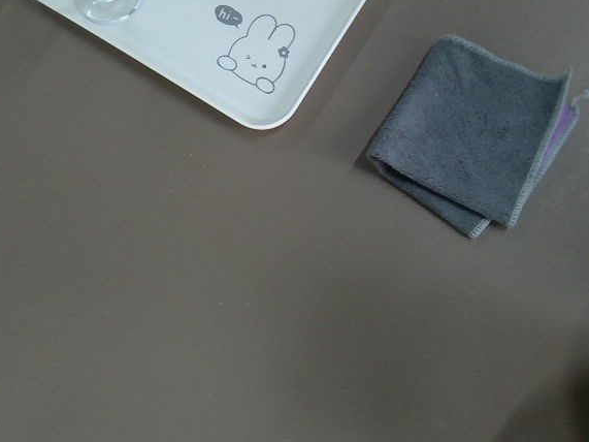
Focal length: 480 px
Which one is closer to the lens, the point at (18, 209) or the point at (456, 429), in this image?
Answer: the point at (456, 429)
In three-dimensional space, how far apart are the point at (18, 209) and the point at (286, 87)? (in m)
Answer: approximately 0.272 meters
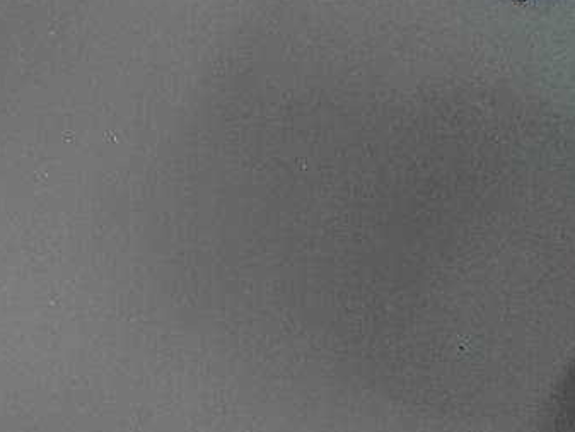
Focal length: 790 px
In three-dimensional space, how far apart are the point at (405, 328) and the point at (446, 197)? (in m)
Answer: approximately 0.059 meters
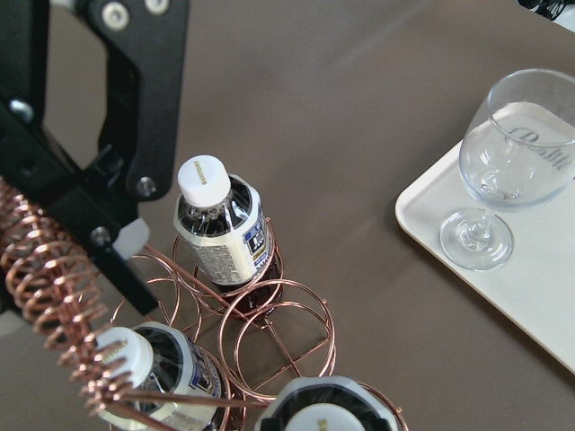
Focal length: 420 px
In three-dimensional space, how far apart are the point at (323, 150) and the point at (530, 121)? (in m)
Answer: approximately 0.268 meters
